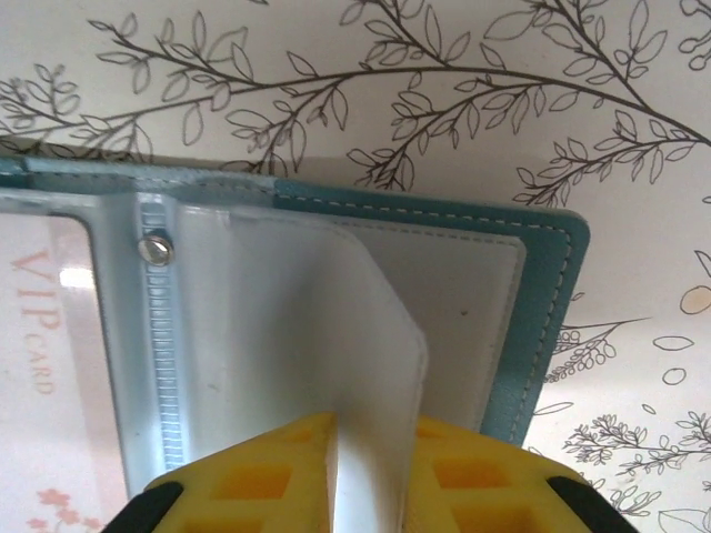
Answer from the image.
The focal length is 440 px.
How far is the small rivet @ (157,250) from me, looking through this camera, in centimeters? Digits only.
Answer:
8.1
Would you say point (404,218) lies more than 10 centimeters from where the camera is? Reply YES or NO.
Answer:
NO.
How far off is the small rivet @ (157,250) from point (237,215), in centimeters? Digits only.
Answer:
1.7
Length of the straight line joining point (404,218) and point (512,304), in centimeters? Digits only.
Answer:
2.8
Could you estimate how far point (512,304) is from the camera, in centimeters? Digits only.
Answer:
8.5
